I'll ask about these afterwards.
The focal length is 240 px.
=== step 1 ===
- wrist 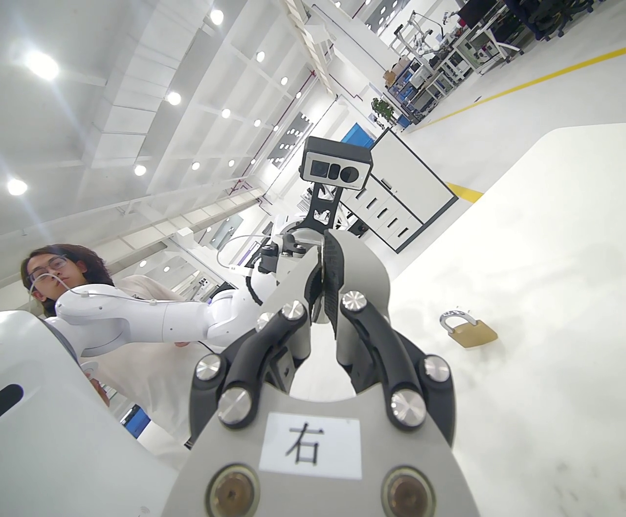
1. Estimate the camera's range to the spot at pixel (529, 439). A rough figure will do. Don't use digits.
seventeen centimetres
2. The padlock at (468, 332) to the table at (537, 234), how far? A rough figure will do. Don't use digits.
sixteen centimetres
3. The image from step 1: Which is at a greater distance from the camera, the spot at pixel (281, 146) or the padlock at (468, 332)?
the spot at pixel (281, 146)
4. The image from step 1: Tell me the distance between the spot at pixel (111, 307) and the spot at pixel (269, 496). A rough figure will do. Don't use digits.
fifty-nine centimetres
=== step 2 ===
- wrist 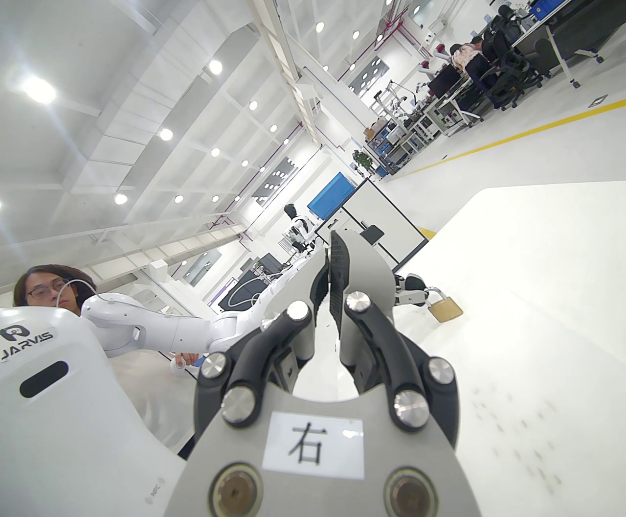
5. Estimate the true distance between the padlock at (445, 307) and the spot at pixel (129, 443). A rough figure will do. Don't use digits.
fifty-four centimetres
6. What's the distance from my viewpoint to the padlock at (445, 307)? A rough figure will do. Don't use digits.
thirty-seven centimetres
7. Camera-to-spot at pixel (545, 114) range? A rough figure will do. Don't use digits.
two hundred one centimetres
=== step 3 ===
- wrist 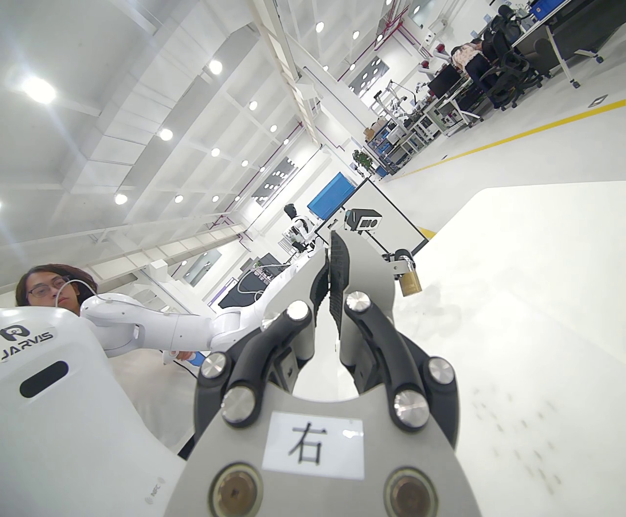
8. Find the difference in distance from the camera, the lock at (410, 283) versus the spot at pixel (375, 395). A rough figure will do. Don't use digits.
thirty centimetres
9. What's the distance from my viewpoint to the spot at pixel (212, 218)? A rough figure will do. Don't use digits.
five hundred eighty-three centimetres
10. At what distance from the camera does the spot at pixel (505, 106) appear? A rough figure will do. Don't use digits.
three hundred three centimetres
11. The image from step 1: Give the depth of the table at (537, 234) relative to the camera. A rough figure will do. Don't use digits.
twenty-nine centimetres
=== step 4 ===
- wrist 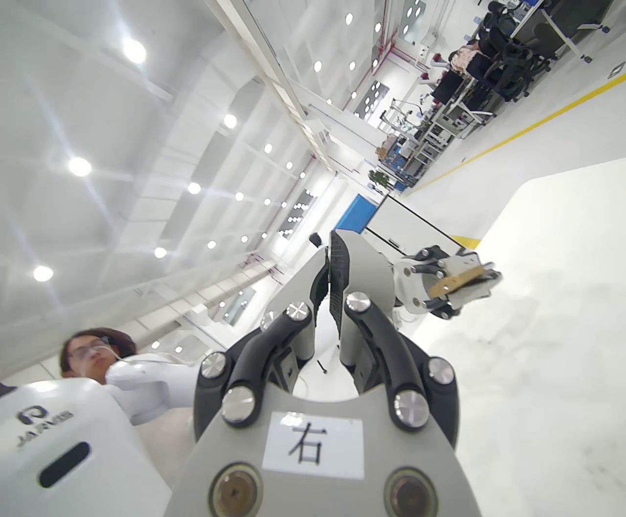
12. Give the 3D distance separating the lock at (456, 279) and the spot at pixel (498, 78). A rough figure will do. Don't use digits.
four hundred five centimetres
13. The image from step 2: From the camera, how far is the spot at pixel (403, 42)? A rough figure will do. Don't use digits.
five hundred twenty-three centimetres
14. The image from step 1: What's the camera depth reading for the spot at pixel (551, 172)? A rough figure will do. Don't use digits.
thirty-three centimetres
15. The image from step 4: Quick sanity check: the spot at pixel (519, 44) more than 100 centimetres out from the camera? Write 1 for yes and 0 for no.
1
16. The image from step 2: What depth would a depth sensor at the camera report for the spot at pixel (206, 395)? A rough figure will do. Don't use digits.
six centimetres
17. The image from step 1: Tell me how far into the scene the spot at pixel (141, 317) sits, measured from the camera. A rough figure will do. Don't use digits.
forty-eight centimetres
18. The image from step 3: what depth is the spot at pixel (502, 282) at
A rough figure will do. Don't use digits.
thirty-three centimetres
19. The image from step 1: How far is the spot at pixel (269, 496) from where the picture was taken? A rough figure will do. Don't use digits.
four centimetres
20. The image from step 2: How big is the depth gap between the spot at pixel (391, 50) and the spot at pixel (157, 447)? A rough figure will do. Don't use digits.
four hundred ninety-eight centimetres
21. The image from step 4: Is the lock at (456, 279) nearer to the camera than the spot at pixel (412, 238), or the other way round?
the lock at (456, 279)
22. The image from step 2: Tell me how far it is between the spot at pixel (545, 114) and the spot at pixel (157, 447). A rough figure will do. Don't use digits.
three hundred thirty centimetres
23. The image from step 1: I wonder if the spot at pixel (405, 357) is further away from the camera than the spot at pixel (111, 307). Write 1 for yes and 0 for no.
0
